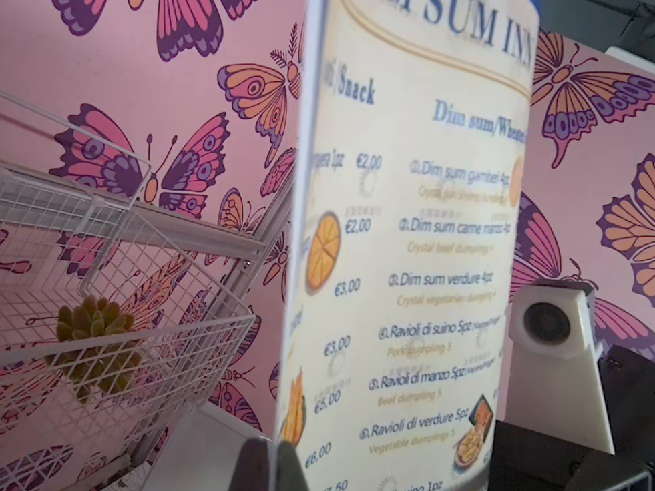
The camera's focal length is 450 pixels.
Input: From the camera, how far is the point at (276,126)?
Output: 0.643 m
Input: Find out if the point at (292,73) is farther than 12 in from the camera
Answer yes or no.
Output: yes
